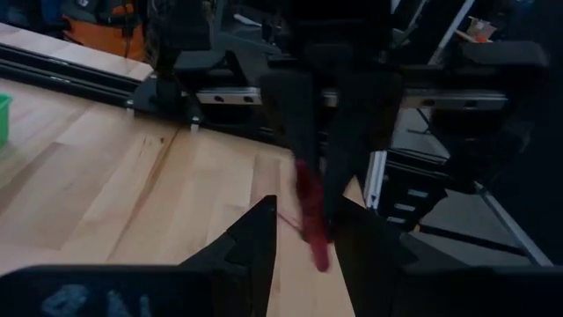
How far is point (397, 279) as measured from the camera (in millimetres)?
60

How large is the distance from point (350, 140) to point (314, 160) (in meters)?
0.020

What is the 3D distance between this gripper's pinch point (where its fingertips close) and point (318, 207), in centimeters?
1.8

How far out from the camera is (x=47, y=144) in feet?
1.239

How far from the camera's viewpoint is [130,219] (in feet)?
1.090

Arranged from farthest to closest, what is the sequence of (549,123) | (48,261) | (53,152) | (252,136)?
(549,123)
(252,136)
(53,152)
(48,261)

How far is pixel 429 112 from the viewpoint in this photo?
0.171m

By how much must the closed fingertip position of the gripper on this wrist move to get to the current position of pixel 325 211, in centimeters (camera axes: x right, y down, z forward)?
(0.9, 0.3, 1.6)

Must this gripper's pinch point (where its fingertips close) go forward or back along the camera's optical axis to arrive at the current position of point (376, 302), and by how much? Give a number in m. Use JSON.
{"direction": "back", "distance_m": 0.040}

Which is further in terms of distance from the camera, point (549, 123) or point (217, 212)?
point (549, 123)

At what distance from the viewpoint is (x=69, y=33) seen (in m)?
1.774

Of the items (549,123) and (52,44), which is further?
(549,123)

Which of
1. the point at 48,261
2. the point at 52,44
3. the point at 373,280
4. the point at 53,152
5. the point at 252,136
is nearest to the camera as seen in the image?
the point at 373,280

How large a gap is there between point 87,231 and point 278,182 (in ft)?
0.850

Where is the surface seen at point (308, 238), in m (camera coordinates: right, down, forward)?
(0.011, 0.034, 0.127)

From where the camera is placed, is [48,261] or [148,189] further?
[148,189]

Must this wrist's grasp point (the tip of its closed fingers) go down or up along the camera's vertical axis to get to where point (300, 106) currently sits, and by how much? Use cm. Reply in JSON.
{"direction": "up", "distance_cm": 4.6}

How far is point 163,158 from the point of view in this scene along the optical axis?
42.3cm

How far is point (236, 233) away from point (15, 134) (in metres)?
0.463

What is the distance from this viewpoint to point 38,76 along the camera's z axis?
1.516 feet

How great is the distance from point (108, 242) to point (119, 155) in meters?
0.145

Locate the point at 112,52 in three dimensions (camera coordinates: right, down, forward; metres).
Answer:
(-1.138, -0.720, 1.874)

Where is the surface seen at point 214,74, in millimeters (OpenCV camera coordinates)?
(-43, -53, 176)

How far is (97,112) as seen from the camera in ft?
1.502

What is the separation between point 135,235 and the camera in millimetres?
319

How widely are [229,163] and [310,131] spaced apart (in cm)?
33.6

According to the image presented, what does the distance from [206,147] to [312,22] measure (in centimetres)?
35.4
